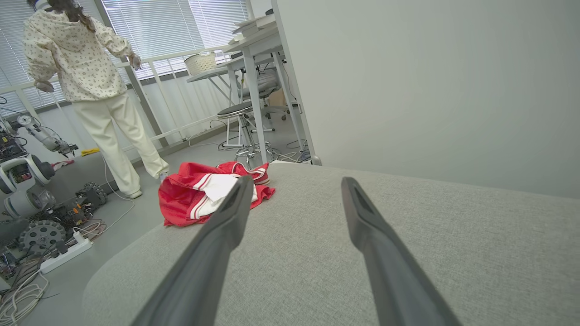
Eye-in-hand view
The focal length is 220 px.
Prompt: How far is the person located at (90,81) from where the picture was taken? Say it as you would aloud.
Response: one hundred forty centimetres

Prompt: So how far away from us is the round stool located at (236,111) in this picture? Say it as you would aloud.
Response: one hundred forty-five centimetres

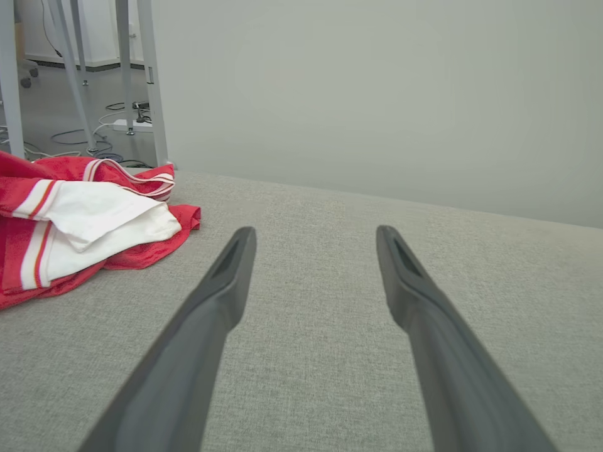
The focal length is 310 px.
Prompt: How far is the garment located at (28,245) from where the picture was taken? Say it as you would aloud.
Response: twenty-five centimetres

Prompt: So how far away from us is the spot at (264,215) in this picture? Say it as you would aloud.
Response: thirty-eight centimetres

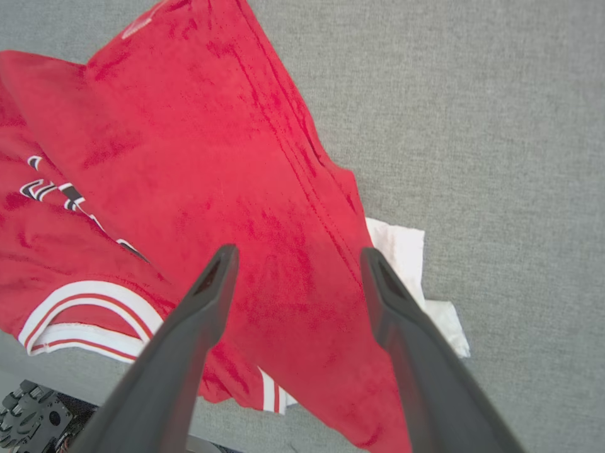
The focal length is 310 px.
Prompt: How far is the garment located at (198,156) from where the picture was taken? Say it as you would aloud.
Response: twenty centimetres

Prompt: So how far away from us is the spot at (476,250) in this picture? Say it as you would aloud.
Response: nineteen centimetres

